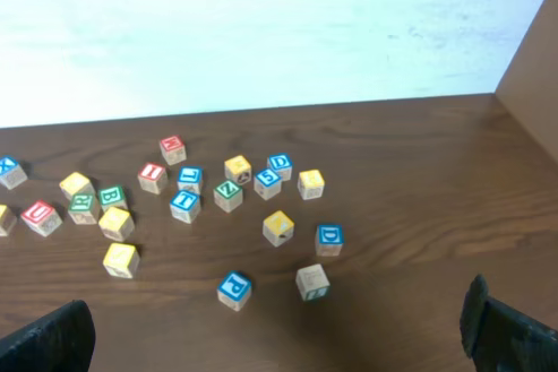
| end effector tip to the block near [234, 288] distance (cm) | 33.9 |
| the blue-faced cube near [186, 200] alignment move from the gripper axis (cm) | left 12.3; down 13.5 |
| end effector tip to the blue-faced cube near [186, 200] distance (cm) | 42.2 |
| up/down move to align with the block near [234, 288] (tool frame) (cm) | down 19.7 |
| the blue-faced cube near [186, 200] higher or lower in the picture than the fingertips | higher |
